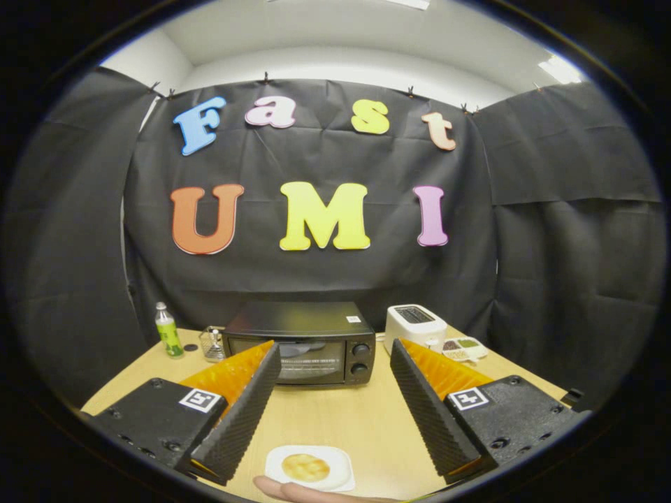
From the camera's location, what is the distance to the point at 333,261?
2.819 feet

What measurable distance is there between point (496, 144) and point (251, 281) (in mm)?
1466

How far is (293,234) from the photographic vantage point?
84.8cm

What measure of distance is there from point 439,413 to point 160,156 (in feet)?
4.016

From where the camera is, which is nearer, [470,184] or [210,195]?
[210,195]

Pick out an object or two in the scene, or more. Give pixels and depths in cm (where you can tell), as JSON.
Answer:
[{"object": "small white plate", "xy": [341, 467]}, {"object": "toaster oven", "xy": [300, 342], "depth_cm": 42.6}, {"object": "small glass jar", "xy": [211, 343]}, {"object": "wooden counter", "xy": [330, 419], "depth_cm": 35.0}, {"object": "white toaster", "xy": [415, 325], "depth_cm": 51.8}, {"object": "green bottle", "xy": [168, 330], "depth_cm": 48.2}]

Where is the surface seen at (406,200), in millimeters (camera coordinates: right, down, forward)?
(306, -257, 937)

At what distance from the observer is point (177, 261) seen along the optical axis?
2.435 feet

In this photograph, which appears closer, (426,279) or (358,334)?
(358,334)

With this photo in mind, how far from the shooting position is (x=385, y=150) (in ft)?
3.132

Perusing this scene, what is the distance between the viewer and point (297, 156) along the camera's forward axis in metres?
0.881

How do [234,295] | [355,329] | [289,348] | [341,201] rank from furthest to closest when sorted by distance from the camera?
[341,201] → [234,295] → [355,329] → [289,348]

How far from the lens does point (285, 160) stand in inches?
34.34

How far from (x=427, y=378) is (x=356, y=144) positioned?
1045 millimetres

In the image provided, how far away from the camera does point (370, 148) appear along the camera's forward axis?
939 mm

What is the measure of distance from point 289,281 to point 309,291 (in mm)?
87

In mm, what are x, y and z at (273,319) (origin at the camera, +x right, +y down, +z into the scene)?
(-145, 181, 499)

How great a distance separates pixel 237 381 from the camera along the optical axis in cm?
8.8
